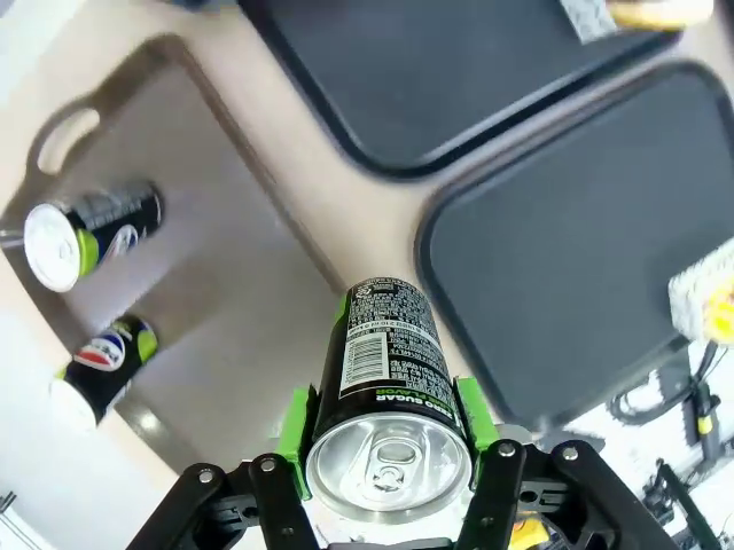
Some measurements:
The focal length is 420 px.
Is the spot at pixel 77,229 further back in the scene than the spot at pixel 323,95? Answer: nope
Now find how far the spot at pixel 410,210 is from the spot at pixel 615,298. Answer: roughly 21 cm
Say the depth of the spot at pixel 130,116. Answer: roughly 28 cm
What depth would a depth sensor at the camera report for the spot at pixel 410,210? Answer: roughly 31 cm
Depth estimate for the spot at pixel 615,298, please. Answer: roughly 33 cm
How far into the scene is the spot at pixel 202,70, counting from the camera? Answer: roughly 27 cm
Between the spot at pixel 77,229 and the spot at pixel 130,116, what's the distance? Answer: roughly 13 cm
